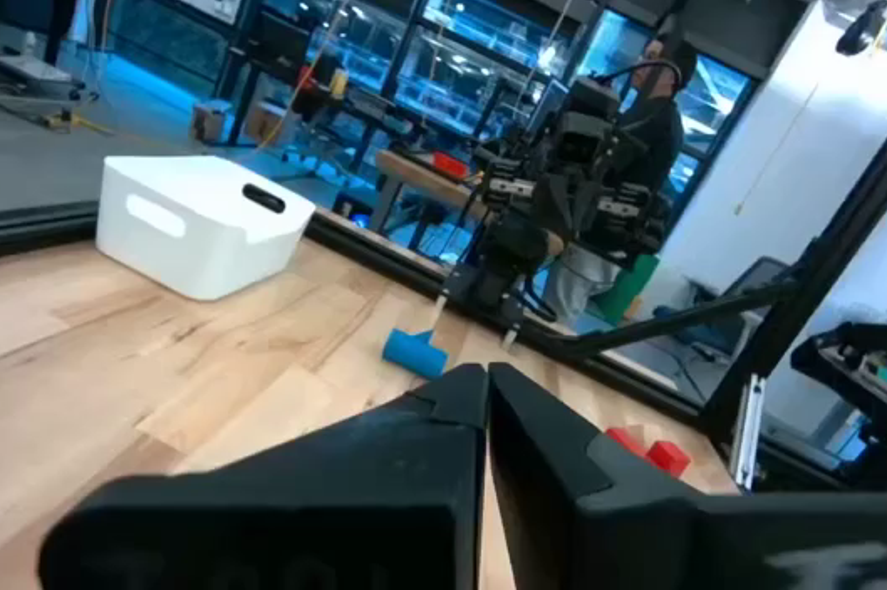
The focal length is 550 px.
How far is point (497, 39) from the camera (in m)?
3.859
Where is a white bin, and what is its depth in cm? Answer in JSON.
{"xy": [200, 222], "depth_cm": 45.3}
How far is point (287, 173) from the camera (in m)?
3.744
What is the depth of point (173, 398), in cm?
35.7
